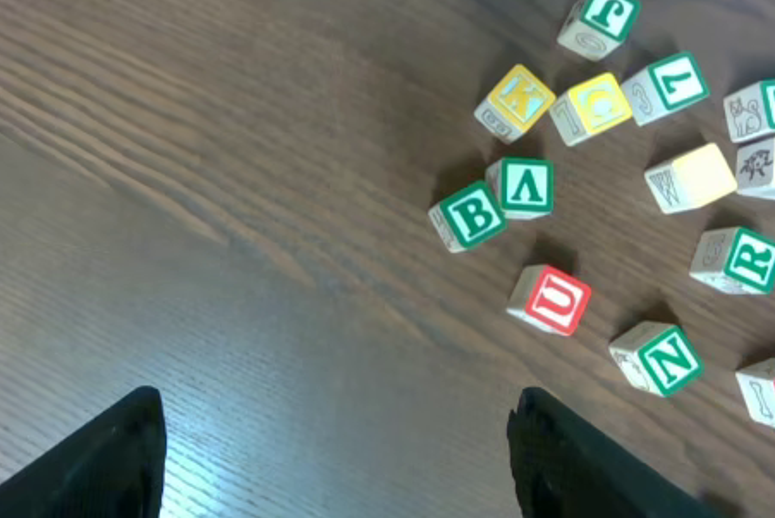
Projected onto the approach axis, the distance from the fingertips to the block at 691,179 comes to 22.7 centimetres.
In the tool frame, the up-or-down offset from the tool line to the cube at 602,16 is 3.7 centimetres up.
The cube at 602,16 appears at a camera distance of 32.8 centimetres.
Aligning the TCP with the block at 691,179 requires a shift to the right.
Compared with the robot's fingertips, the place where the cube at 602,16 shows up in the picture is higher.
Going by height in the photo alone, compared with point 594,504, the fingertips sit higher.
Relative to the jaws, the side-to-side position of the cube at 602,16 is 15.9 centimetres to the right.
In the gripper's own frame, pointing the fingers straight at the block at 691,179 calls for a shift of 20.6 centimetres to the right and 4.6 centimetres down.
